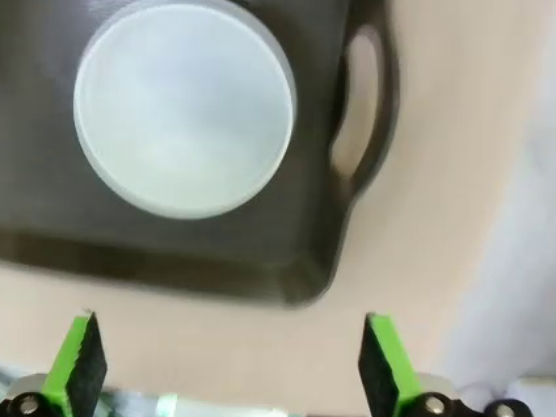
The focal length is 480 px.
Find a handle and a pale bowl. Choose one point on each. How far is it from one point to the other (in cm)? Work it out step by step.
Handle: pixel (358, 118), depth ≈ 27.0 cm
Pale bowl: pixel (185, 105), depth ≈ 24.7 cm
Gap across the image ≈ 9.9 cm
Depth gap = 27.0 - 24.7 = 2.3 cm
Total distance = sqrt(gap across the image^2 + depth gap^2) = sqrt(9.9^2 + 2.3^2) = 10.2 cm
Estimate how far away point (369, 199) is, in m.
0.31
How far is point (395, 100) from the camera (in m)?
0.24
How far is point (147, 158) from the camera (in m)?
0.26
